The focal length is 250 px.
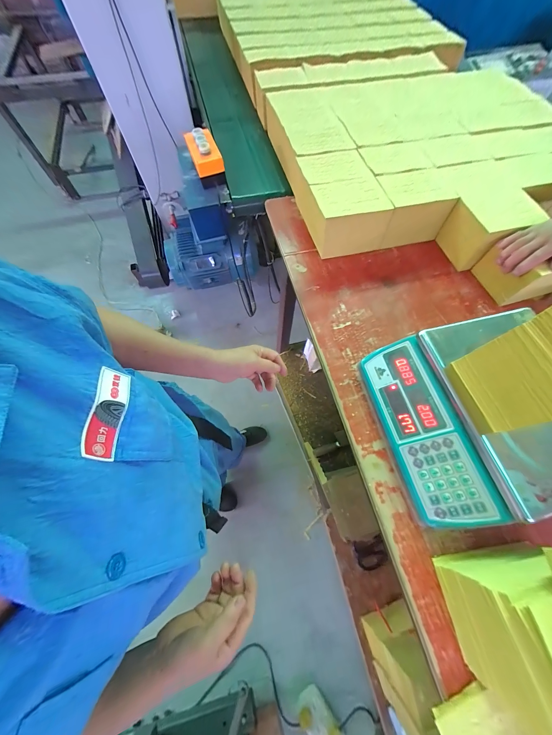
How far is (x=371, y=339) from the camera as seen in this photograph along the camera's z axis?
1.773 feet

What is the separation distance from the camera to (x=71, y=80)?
1.342 meters

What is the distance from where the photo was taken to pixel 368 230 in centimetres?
58.4

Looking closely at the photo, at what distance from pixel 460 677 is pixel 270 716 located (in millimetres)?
892

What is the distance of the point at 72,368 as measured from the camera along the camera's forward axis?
0.633 ft

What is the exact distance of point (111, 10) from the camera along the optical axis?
63.6 cm

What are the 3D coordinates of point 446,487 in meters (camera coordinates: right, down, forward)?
(0.256, 0.180, 0.374)

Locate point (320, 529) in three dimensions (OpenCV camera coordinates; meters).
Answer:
(0.204, 0.739, 1.132)

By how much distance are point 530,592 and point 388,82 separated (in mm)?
1272

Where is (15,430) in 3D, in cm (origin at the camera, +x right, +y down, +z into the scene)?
(-15.8, 3.8, 15.1)

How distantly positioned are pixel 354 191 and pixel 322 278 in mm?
205

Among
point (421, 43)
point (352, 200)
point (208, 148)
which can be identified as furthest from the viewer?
point (421, 43)

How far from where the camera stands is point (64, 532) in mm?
162

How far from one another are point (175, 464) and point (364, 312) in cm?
49.0

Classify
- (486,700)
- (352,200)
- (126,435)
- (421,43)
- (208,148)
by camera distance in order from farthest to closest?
(421,43)
(208,148)
(352,200)
(486,700)
(126,435)

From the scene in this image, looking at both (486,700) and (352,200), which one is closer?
(486,700)

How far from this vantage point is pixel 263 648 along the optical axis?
0.969 m

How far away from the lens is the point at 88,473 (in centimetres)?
18.1

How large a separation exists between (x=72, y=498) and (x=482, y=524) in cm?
47.6

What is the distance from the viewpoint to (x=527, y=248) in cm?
50.4

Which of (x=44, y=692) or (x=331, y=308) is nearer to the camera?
(x=44, y=692)

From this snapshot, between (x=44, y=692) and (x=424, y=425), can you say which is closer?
(x=44, y=692)

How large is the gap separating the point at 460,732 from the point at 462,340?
53.3 centimetres
